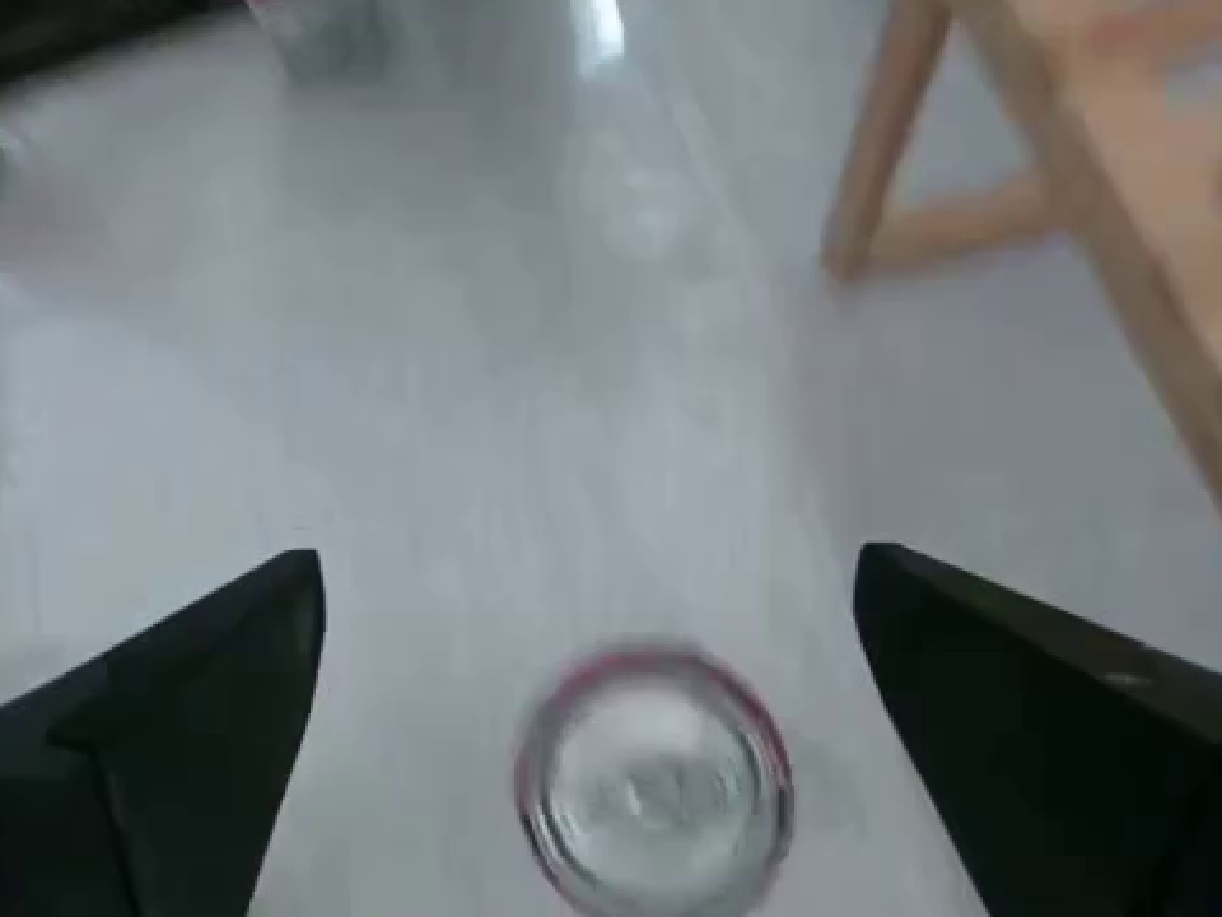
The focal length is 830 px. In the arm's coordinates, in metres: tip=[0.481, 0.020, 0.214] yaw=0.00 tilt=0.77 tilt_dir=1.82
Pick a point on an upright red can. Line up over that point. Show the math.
Upright red can: at (655, 775)
Where the gripper would land: (678, 725)
Gap right in the picture ≈ -0.009 m
Gap up in the picture ≈ -0.017 m
Picture right, in the arm's axes = (cos(yaw), sin(yaw)) = (cos(0.00), sin(0.00)) = (1.000, 0.000)
Picture up, in the arm's axes = (-sin(yaw), cos(yaw)) = (0.000, 1.000)
Move = gap right × picture right + gap up × picture up = -0.009 × (1.000, 0.000) + (-0.017) × (0.000, 1.000) = (-0.009, -0.017) m
Goal = tip + move = (0.481, 0.020) + (-0.009, -0.017) = (0.472, 0.003) m
Length of the move = √((-0.009)² + (-0.017)²) = 0.019 m
Lined up already (within 0.02 m)? 0.019 < 0.02, so yes
